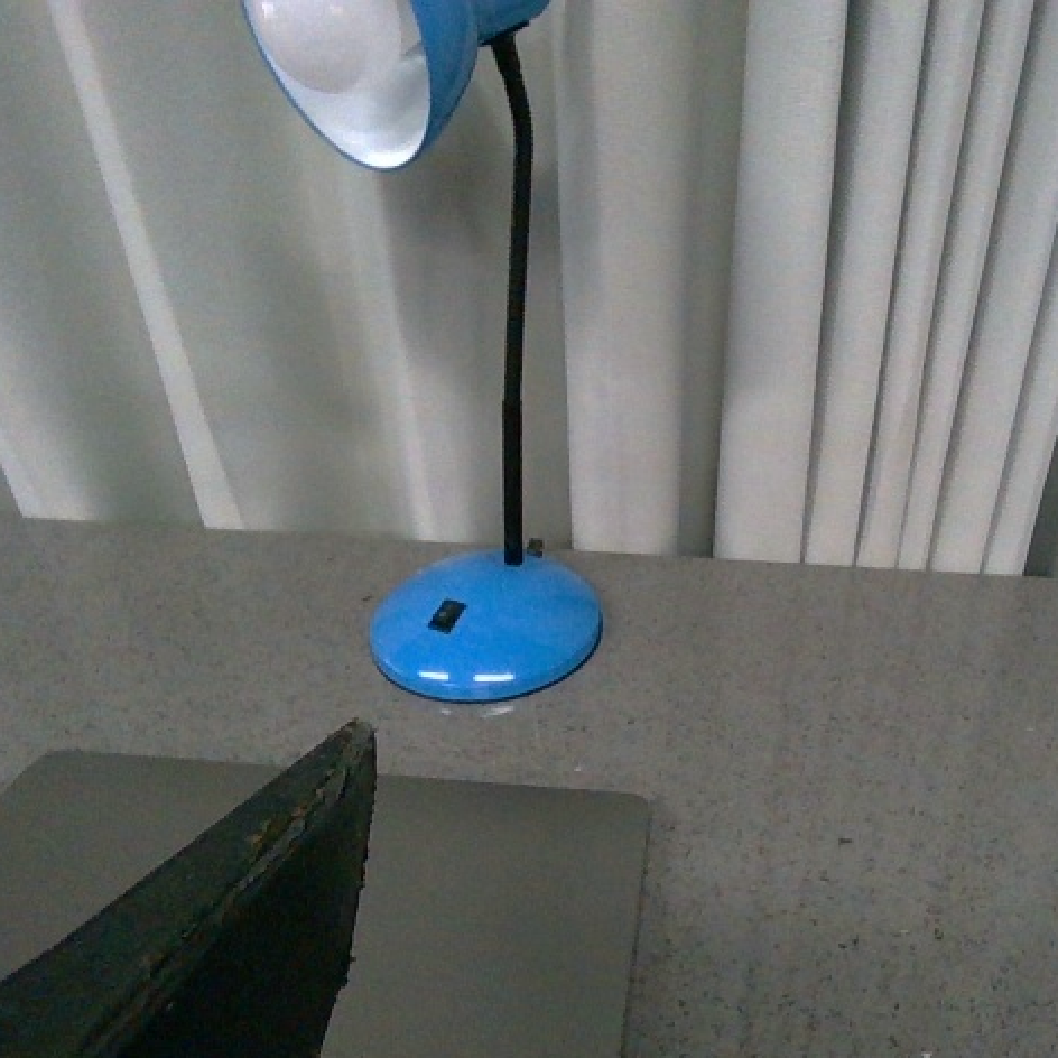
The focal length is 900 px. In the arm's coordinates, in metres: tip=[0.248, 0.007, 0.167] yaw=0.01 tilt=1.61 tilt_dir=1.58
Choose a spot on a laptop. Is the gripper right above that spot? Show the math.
Laptop: pixel (500, 895)
Where the gripper would land: below the picture
Gap right in the picture ≈ -0.078 m
Gap up in the picture ≈ 0.188 m
Picture right, in the arm's axes = (cos(yaw), sin(yaw)) = (cos(0.01), sin(0.01)) = (1.000, 0.010)
Picture up, in the arm's axes = (-sin(yaw), cos(yaw)) = (-0.010, 1.000)
Move = gap right * picture right + gap up * picture up = -0.078 * (1.000, 0.010) + 0.188 * (-0.010, 1.000) = (-0.080, 0.187) m
Target = tip + move = (0.248, 0.007) + (-0.080, 0.187) = (0.168, 0.194) m
Distance to move = sqrt((-0.080)^2 + 0.187^2) = 0.203 m
Lined up (within 0.02 m)? 0.203 >= 0.02, so no
